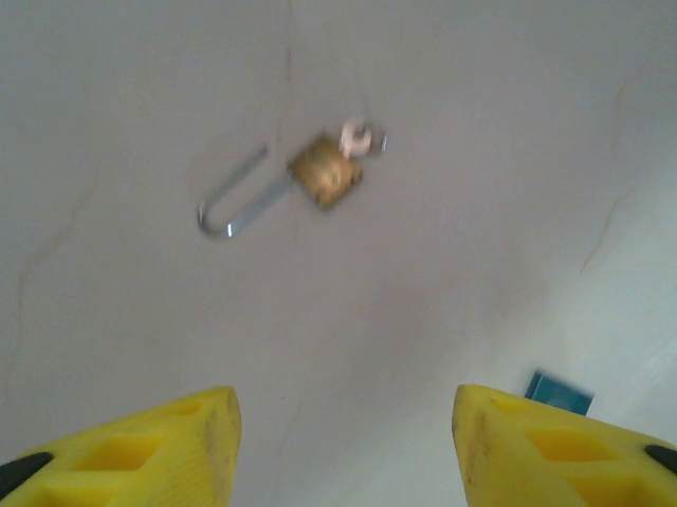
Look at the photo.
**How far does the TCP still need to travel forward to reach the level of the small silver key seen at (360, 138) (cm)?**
14.6 centimeters

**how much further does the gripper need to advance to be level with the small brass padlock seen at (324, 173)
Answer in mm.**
127 millimeters

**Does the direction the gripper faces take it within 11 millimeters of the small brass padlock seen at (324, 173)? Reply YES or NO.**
NO

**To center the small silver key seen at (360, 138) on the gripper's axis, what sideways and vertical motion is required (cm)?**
right 0.8 centimeters; up 3.3 centimeters

